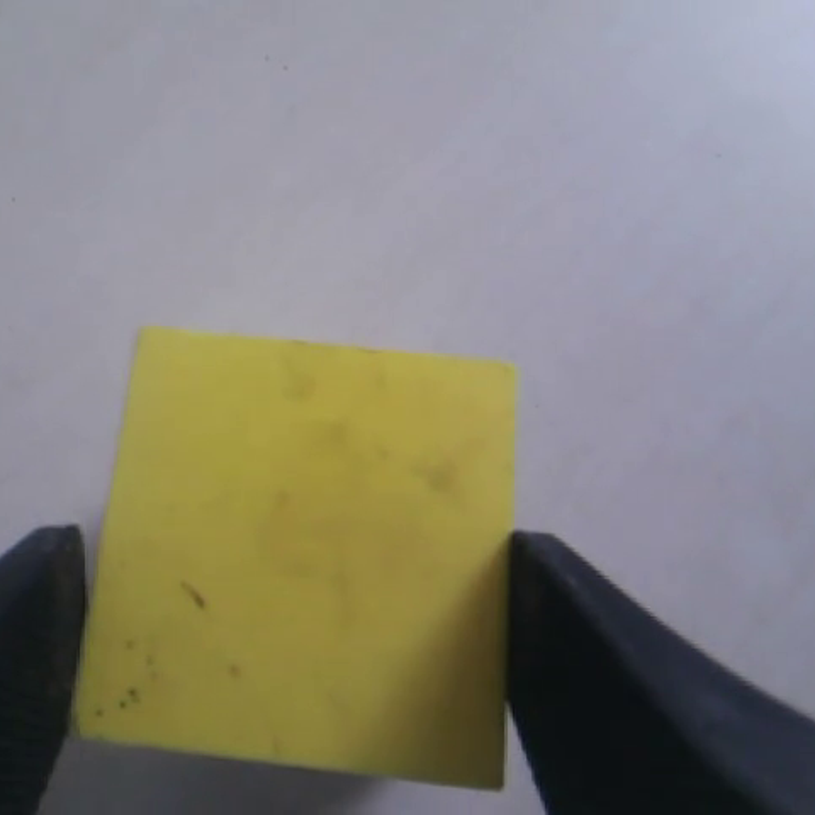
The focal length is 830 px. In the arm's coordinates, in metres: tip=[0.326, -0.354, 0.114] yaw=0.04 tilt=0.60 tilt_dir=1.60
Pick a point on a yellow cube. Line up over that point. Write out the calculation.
Yellow cube: pixel (299, 607)
Going straight down, the gripper lands at: (306, 592)
Error right in the image ≈ -0.001 m
Error up in the image ≈ -0.002 m
Image right, in the arm's axes = (cos(yaw), sin(yaw)) = (cos(0.04), sin(0.04)) = (0.999, 0.040)
Image up, in the arm's axes = (-sin(yaw), cos(yaw)) = (-0.040, 0.999)
Move = error right · image right + error up · image up = -0.001 · (0.999, 0.040) + (-0.002) · (-0.040, 0.999) = (-0.001, -0.002) m
New position = tip + move = (0.326, -0.354) + (-0.001, -0.002) = (0.325, -0.356) m
Distance to move = √((-0.001)² + (-0.002)²) = 0.002 m
Lined up already (within 0.02 m)? 0.002 < 0.02, so yes
